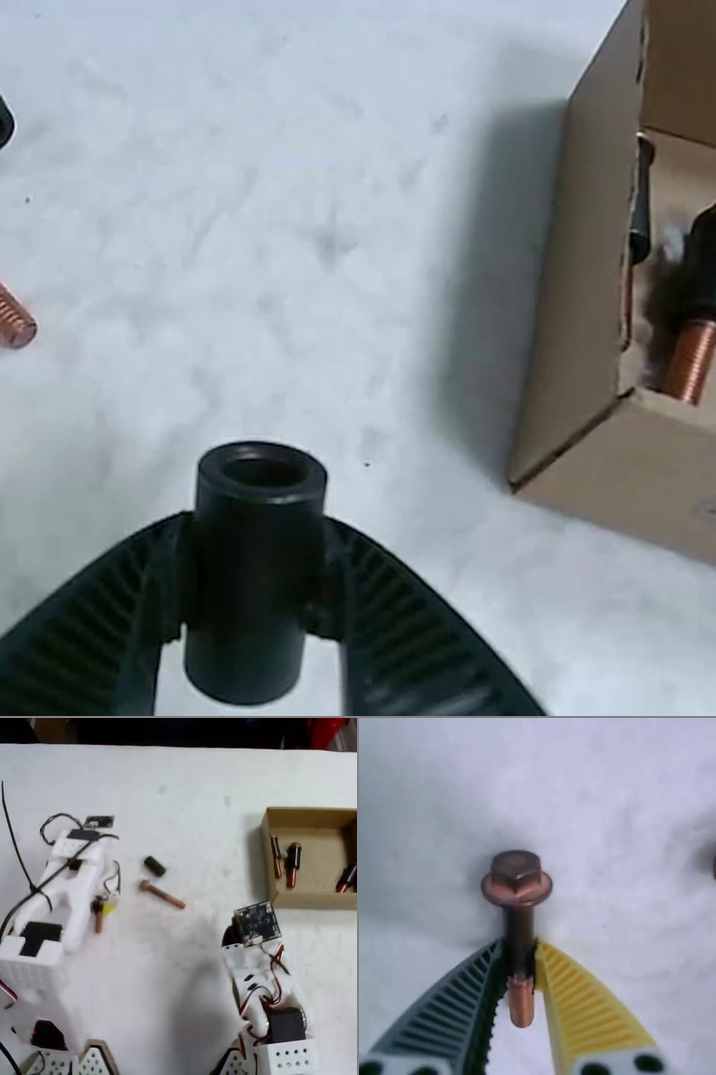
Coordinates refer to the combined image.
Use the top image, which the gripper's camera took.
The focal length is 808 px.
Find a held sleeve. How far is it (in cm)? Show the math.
Position in the image: (254, 572)
Endpoints: (264, 442), (264, 704)
Apparent size = 704 − 442 = 262 px
Actual size ≈ 4.2 cm
Depth = focal length × actual size / apparent size = 808 × 4.2 / 262 = 13.0 cm
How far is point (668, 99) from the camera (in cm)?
24.4
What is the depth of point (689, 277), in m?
0.221
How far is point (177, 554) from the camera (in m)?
0.124
